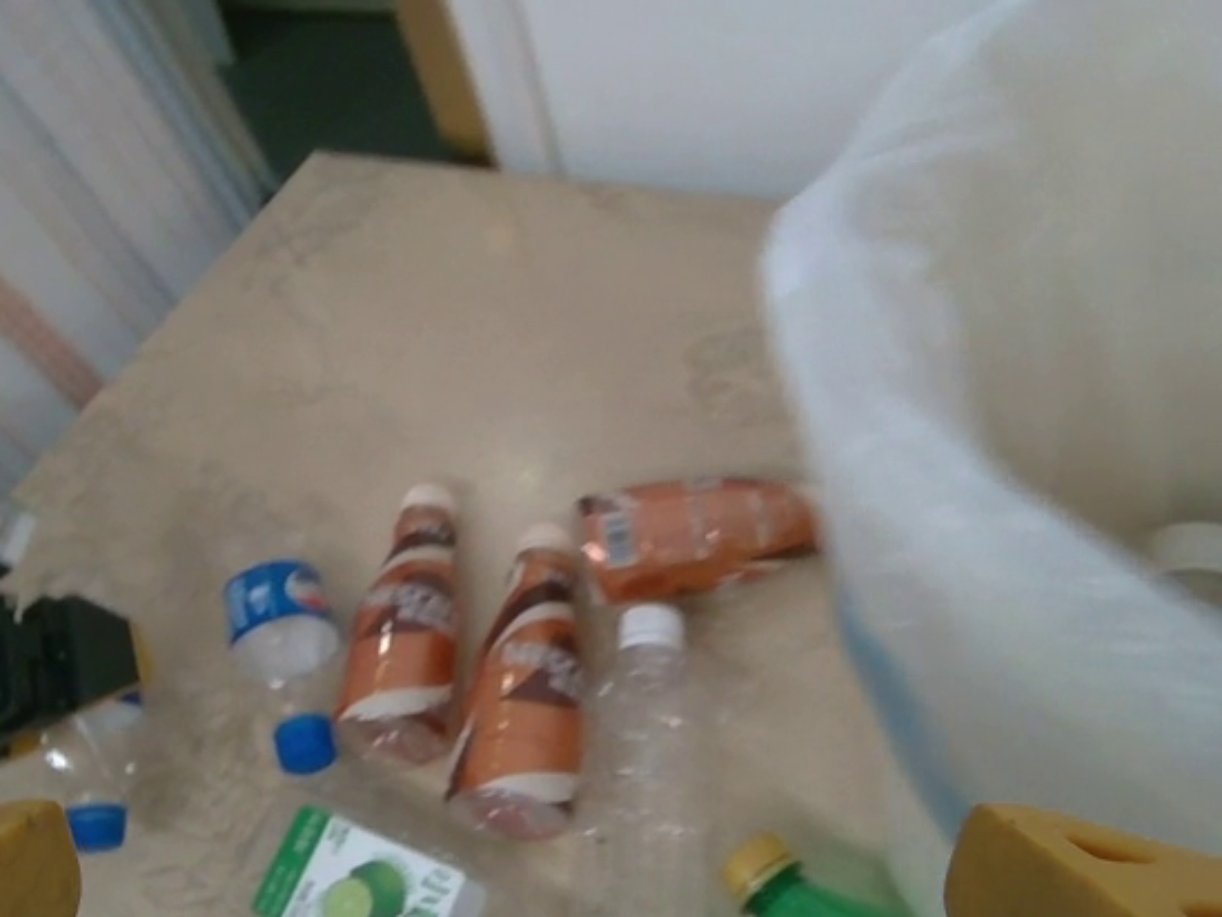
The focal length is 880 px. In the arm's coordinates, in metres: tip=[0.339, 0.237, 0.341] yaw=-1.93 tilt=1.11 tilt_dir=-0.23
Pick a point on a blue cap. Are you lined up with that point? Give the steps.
Blue cap: at (303, 744)
Spot straight below the gripper: below the picture
Offset right in the picture ≈ -0.184 m
Offset up in the picture ≈ 0.141 m
Picture right, in the arm's axes = (cos(yaw), sin(yaw)) = (cos(-1.93), sin(-1.93)) = (-0.352, -0.936)
Picture up, in the arm's axes = (-sin(yaw), cos(yaw)) = (0.936, -0.352)
Move = offset right · picture right + offset up · picture up = -0.184 · (-0.352, -0.936) + 0.141 · (0.936, -0.352) = (0.197, 0.123) m
New position = tip + move = (0.339, 0.237) + (0.197, 0.123) = (0.536, 0.360) m
Length of the move = √(0.197² + 0.123²) = 0.232 m
Lined up (within 0.02 m)? 0.232 ≥ 0.02, so no
